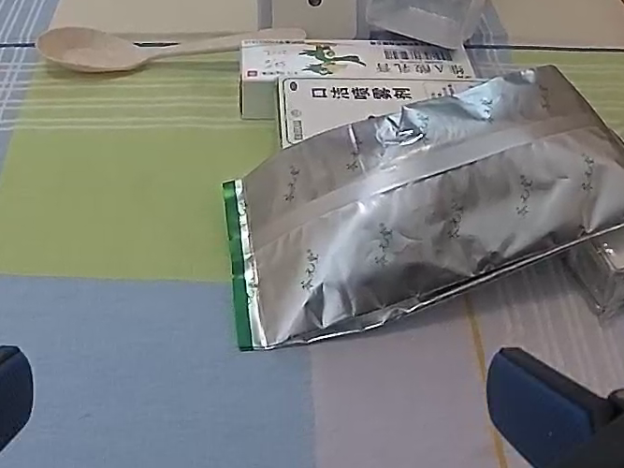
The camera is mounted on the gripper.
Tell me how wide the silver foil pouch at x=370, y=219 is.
7.6 cm
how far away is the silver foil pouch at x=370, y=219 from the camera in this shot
26.8 cm
